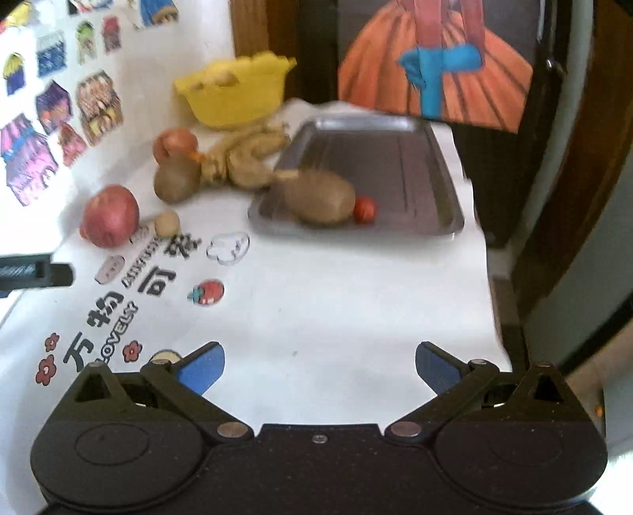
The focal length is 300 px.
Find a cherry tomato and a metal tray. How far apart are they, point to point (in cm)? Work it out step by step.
Cherry tomato: pixel (366, 208), depth ~ 25.6 cm
Metal tray: pixel (392, 159), depth ~ 35.5 cm
Offset in the image plane ~ 10.3 cm
Depth offset = 35.5 - 25.6 = 9.9 cm
Total distance = sqrt(offset in the image plane**2 + depth offset**2) = sqrt(10.3**2 + 9.9**2) = 14.3 cm
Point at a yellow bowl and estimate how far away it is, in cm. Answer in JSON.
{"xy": [220, 102], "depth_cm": 38.9}
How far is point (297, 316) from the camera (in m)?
0.21
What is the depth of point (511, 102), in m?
0.66
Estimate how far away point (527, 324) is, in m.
0.83
